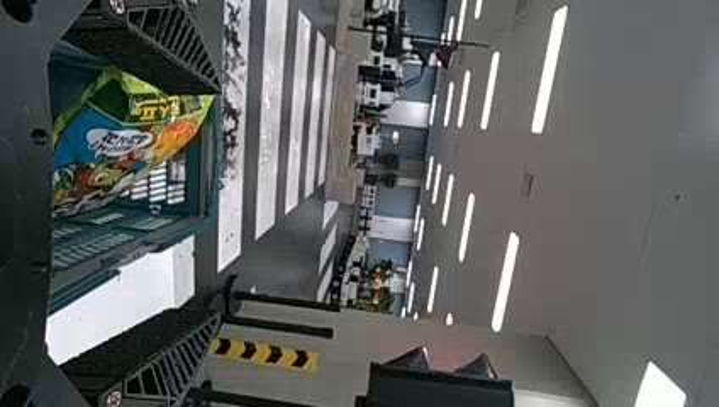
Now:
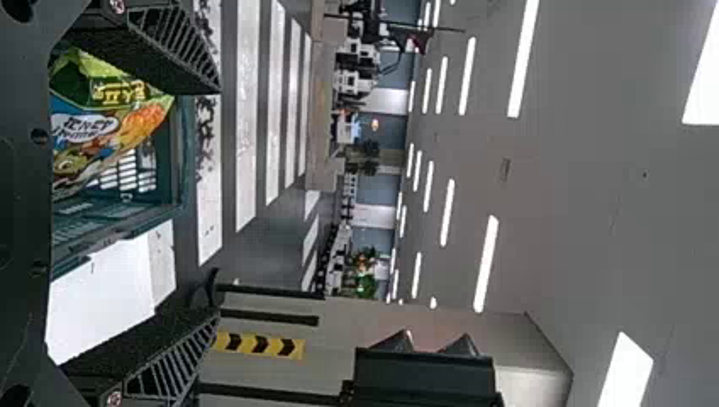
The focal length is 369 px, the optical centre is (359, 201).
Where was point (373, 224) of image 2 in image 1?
[391, 236]
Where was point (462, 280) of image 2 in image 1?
[480, 297]
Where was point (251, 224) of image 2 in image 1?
[270, 232]
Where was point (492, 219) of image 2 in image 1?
[513, 236]
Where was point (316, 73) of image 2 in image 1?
[339, 83]
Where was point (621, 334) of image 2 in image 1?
[650, 365]
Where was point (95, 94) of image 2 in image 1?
[134, 109]
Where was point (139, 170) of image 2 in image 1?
[169, 182]
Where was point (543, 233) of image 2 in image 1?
[566, 252]
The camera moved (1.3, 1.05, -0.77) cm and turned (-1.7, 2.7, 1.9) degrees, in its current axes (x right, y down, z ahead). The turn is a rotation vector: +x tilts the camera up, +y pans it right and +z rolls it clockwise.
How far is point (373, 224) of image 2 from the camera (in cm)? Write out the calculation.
Match in image 1: (391, 236)
Lens distortion: small
With the camera's turn undone = (391, 236) rotated by (1.7, -2.7, -1.9) degrees = (374, 224)
Shift in x = 374 - 373 = 1 px, too small to triangulate
Depth by eye ≈ 1510.1 cm
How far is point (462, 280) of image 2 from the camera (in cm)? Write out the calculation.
Match in image 1: (480, 297)
Lens distortion: small
With the camera's turn undone = (480, 297) rotated by (1.7, -2.7, -1.9) degrees = (463, 280)
Shift in x = 463 - 462 = 1 px, too small to triangulate
Depth by eye ≈ 537.4 cm
